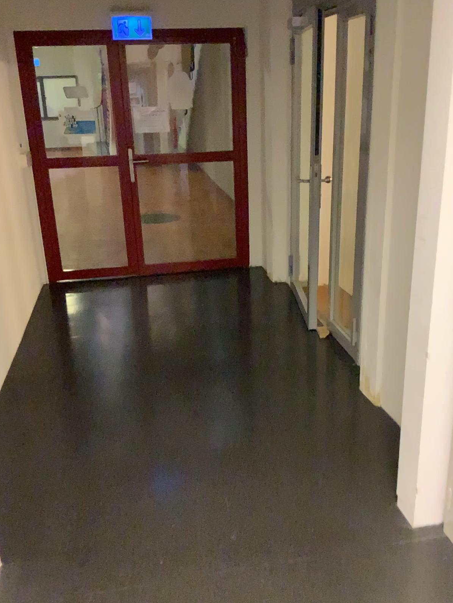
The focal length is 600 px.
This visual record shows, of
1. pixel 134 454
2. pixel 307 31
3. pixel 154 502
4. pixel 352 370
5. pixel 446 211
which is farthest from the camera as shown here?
pixel 307 31

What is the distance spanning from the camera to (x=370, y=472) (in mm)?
2601

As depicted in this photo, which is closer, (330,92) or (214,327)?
(330,92)

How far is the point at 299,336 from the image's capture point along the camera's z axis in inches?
161

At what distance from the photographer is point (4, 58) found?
390 cm

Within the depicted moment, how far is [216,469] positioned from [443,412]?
107cm

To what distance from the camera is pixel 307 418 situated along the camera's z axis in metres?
3.09

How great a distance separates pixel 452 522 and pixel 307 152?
2.90 m

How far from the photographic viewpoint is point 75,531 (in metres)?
2.31

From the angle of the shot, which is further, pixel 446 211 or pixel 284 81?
pixel 284 81

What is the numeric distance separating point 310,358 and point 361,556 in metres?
1.75

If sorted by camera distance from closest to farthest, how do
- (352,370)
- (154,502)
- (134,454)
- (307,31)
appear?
(154,502) < (134,454) < (352,370) < (307,31)

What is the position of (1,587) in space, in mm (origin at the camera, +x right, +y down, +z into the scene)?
(-761, 972, 2060)

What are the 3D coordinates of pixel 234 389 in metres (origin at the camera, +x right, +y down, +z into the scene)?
(0.04, 0.50, 3.43)

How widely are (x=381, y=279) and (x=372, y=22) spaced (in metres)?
1.23

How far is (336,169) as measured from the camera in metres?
3.89

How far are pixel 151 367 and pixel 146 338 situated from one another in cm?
45

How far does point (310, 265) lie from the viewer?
14.7ft

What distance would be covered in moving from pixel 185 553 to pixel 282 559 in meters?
0.35

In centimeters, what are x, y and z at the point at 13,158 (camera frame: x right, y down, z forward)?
(-142, -96, 406)

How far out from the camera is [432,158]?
1.85m

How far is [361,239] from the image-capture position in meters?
3.67
